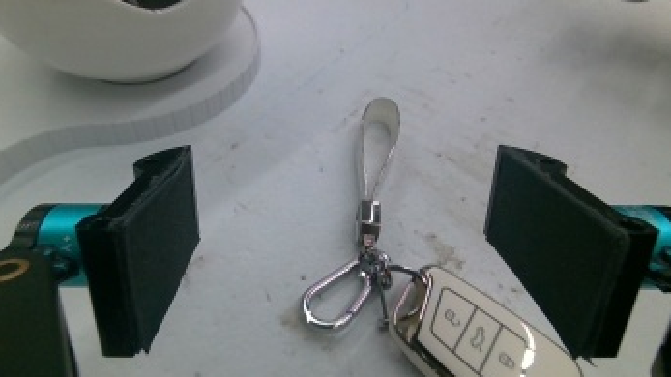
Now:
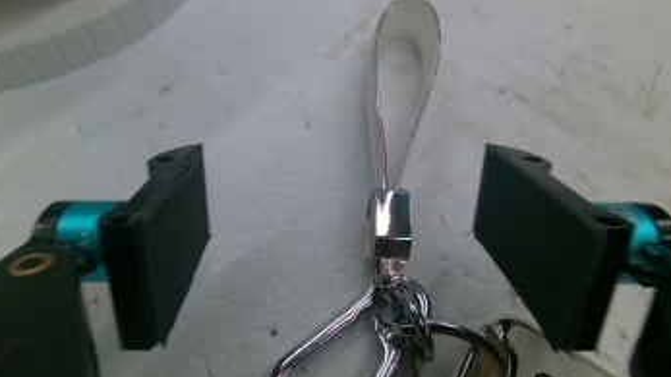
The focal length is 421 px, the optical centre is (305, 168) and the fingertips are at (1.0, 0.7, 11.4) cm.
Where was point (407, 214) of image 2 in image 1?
[379, 215]
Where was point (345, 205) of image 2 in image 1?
[343, 214]
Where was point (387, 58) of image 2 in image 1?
[369, 133]
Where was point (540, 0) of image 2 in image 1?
[466, 102]
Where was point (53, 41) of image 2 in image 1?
[170, 114]
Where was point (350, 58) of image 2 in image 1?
[347, 132]
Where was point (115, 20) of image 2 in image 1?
[205, 103]
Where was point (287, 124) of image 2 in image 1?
[308, 169]
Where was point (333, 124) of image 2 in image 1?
[337, 170]
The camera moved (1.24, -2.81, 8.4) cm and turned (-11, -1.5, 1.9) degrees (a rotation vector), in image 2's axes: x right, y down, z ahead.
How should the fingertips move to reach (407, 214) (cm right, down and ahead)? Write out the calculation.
In image 1: (379, 215)
Lens distortion: small
Without the rotation = (379, 215) rotated by (11, 1.5, -1.9) degrees = (390, 131)
Shift in y = 131 − 214 = -83 px
Pixels from centre = 131 − 168 = -37 px
Depth = (focal length × move down − pixels from centre × move ahead) / shift = (421 × (-2.81) − (-37) × 8.4) / (-83) = (-1183.01 − (-310.8)) / (-83) = -872.21 / (-83) = 10.5 cm
Right of the camera = (x − centre x) × depth / focal length = (407 − 305) × 10.5 / 421 = 2.5 cm
Down from the camera = (y − centre y) × depth / focal length = (214 − 168) × 10.5 / 421 = 1.1 cm
From the fingertips = (right, down, depth) − fingertips = (2.5, 1.1, 10.5) − (1.0, 0.7, 11.4) = (1.5, 0.4, -0.9) cm
Between the fingers? yes
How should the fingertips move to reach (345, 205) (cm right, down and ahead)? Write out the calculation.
In image 1: (343, 214)
Lens distortion: small
Without the rotation = (343, 214) rotated by (11, 1.5, -1.9) degrees = (354, 131)
Shift in y = 131 − 205 = -74 px
Pixels from centre = 131 − 168 = -37 px
Depth = (focal length × move down − pixels from centre × move ahead) / shift = (421 × (-2.81) − (-37) × 8.4) / (-74) = (-1183.01 − (-310.8)) / (-74) = -872.21 / (-74) = 11.8 cm
Right of the camera = (x − centre x) × depth / focal length = (345 − 305) × 11.8 / 421 = 1.1 cm
Down from the camera = (y − centre y) × depth / focal length = (205 − 168) × 11.8 / 421 = 1.0 cm
From the fingertips = (right, down, depth) − fingertips = (1.1, 1.0, 11.8) − (1.0, 0.7, 11.4) = (0.1, 0.3, 0.4) cm
Between the fingers? yes
